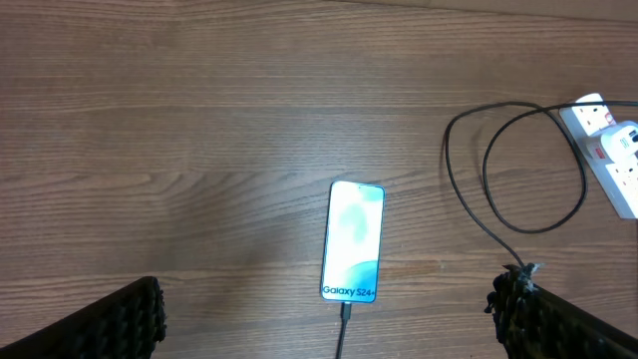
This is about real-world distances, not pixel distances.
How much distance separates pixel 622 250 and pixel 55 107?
852mm

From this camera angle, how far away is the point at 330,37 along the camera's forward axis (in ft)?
1.558

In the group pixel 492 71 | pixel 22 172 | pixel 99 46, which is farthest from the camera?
pixel 492 71

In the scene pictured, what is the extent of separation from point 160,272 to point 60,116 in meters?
0.235

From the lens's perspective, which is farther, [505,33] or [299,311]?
[505,33]

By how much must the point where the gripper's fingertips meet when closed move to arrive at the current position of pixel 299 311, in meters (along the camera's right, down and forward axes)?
(-0.026, 0.140, 0.331)

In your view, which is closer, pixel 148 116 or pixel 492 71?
pixel 148 116

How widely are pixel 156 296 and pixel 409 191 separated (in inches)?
16.32

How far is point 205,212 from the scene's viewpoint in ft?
1.380

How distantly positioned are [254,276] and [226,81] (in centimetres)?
26.6

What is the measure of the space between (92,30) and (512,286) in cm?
53.7

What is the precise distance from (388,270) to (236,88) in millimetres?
328

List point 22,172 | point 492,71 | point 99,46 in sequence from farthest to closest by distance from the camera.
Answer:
1. point 492,71
2. point 99,46
3. point 22,172

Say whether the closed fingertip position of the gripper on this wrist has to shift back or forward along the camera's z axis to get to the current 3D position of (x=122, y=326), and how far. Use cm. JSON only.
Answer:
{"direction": "back", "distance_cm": 1.7}

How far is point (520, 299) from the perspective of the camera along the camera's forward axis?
0.078 meters

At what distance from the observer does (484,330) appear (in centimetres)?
46.4

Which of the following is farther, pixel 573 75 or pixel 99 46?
pixel 573 75

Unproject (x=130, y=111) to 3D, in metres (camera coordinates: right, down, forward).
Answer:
(-0.247, -0.090, 0.419)

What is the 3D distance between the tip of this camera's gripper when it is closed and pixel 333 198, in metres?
0.347

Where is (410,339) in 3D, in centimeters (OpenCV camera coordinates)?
(12.5, 22.1, 44.7)

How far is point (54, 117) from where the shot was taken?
404 mm

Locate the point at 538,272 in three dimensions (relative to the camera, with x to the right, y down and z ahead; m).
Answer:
(0.332, 0.141, 0.488)

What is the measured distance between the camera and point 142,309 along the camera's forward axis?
0.086 meters

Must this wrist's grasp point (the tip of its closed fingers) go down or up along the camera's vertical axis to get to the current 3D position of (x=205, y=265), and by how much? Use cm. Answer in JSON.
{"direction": "down", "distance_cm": 7.6}

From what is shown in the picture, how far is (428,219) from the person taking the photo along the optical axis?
1.536 feet

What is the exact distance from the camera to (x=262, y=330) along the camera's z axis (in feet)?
1.367

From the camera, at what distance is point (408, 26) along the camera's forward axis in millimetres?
497
